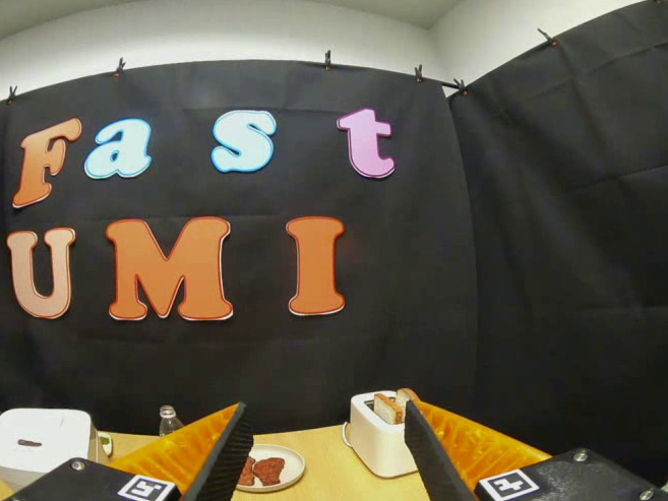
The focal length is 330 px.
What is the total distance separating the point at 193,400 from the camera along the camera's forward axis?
78.3 centimetres

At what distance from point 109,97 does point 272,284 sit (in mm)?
936

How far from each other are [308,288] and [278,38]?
139.7 centimetres

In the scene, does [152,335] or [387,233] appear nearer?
[152,335]

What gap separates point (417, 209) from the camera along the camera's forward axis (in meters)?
1.049

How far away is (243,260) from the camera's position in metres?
0.875

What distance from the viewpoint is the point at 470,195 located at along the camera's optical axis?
3.660 feet

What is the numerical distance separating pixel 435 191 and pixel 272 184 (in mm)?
544

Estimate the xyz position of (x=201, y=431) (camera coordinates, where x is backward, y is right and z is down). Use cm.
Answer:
(-11.0, -5.5, 8.6)

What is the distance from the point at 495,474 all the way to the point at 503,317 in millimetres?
997

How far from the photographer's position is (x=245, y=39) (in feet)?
4.009

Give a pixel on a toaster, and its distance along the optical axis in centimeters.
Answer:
(381,434), 51.6 centimeters

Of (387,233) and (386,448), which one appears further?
(387,233)

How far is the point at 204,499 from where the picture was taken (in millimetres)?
68

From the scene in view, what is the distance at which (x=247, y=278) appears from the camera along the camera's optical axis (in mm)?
872

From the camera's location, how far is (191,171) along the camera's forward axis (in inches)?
34.00

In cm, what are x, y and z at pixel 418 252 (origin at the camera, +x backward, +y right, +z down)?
(-102.5, 27.0, 0.6)

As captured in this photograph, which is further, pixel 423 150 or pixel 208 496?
pixel 423 150
